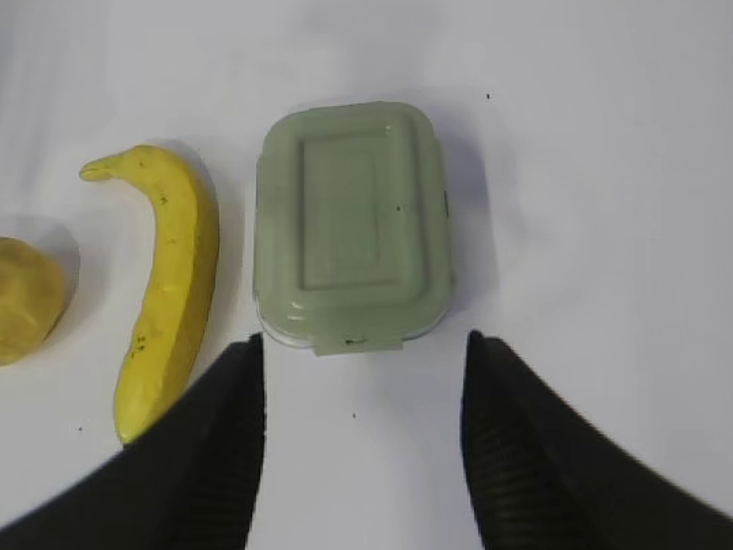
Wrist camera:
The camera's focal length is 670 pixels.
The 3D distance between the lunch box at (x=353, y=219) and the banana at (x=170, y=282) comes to 0.111 m.
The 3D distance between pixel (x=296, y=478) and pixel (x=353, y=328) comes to 0.093 m.
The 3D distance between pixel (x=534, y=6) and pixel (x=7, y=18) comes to 0.407 m.
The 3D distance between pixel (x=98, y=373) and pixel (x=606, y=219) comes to 0.318 m.
